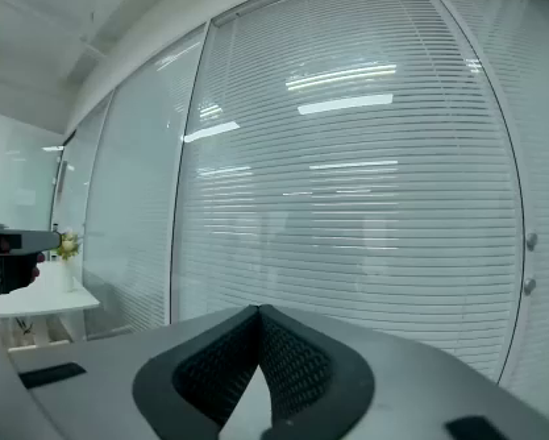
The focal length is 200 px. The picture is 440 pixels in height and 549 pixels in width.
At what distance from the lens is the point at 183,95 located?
0.703 m

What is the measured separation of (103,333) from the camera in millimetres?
921

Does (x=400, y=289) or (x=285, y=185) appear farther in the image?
(x=285, y=185)

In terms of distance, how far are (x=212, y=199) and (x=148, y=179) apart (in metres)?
0.392

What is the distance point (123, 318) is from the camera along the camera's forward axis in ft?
2.671

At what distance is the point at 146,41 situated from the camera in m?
0.896

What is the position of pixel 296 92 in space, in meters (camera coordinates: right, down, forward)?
(0.067, -0.366, 0.507)

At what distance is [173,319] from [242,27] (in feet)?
3.992

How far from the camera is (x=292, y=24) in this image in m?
0.522

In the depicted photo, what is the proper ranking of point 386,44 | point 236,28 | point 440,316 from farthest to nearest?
point 236,28 > point 386,44 > point 440,316

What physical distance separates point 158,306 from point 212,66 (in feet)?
3.267

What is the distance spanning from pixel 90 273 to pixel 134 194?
74.8 centimetres

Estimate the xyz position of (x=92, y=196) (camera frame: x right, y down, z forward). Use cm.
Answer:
(-117.6, -12.7, 100.8)

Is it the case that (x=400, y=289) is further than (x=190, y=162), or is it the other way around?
(x=190, y=162)

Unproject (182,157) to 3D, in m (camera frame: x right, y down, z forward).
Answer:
(-0.343, -0.229, 0.674)

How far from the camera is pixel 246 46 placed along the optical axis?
0.597 metres

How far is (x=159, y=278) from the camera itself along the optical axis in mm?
696

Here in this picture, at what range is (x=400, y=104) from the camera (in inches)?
15.57

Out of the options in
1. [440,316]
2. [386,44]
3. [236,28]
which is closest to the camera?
[440,316]

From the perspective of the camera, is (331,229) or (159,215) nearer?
(331,229)

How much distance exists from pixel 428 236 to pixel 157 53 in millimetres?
1518

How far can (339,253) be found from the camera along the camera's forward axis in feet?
1.474

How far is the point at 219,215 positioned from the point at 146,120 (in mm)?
690
